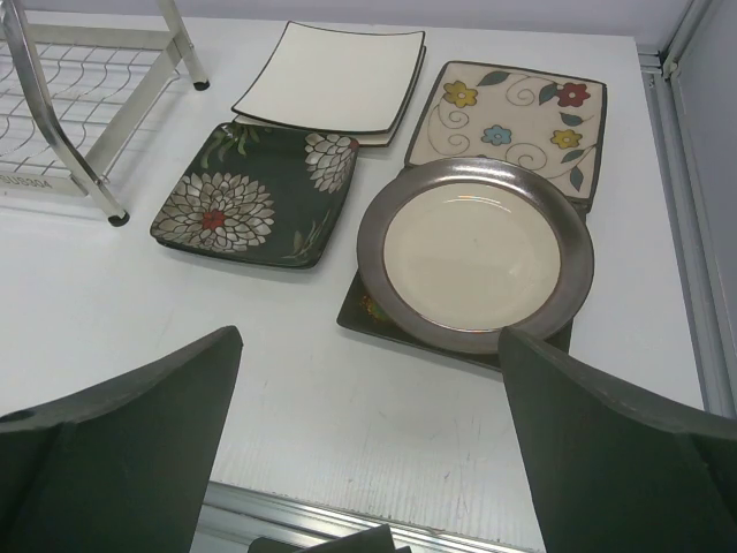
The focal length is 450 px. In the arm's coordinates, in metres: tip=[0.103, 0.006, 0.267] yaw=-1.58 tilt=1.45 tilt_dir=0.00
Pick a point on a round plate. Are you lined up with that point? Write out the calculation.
Round plate: pixel (475, 248)
Where the gripper would land if it went straight down: (389, 472)
Gap right in the image ≈ 0.091 m
Gap up in the image ≈ 0.207 m
Image right, in the arm's axes = (cos(yaw), sin(yaw)) = (cos(-1.58), sin(-1.58)) = (-0.009, -1.000)
Image up, in the arm's axes = (-sin(yaw), cos(yaw)) = (1.000, -0.009)
Move = gap right × image right + gap up × image up = 0.091 × (-0.009, -1.000) + 0.207 × (1.000, -0.009) = (0.206, -0.093) m
New position = tip + move = (0.103, 0.006) + (0.206, -0.093) = (0.309, -0.087) m
Length of the move = √(0.206² + (-0.093)²) = 0.226 m
Lined up (within 0.02 m)? 0.226 ≥ 0.02, so no
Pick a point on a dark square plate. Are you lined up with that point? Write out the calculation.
Dark square plate: pixel (362, 316)
Where the gripper would land if it went straight down: (389, 472)
Gap right in the image ≈ -0.022 m
Gap up in the image ≈ 0.136 m
Image right, in the arm's axes = (cos(yaw), sin(yaw)) = (cos(-1.58), sin(-1.58)) = (-0.009, -1.000)
Image up, in the arm's axes = (-sin(yaw), cos(yaw)) = (1.000, -0.009)
Move = gap right × image right + gap up × image up = -0.022 × (-0.009, -1.000) + 0.136 × (1.000, -0.009) = (0.136, 0.021) m
New position = tip + move = (0.103, 0.006) + (0.136, 0.021) = (0.239, 0.027) m
Length of the move = √(0.136² + 0.021²) = 0.138 m
Lined up (within 0.02 m)? 0.138 ≥ 0.02, so no
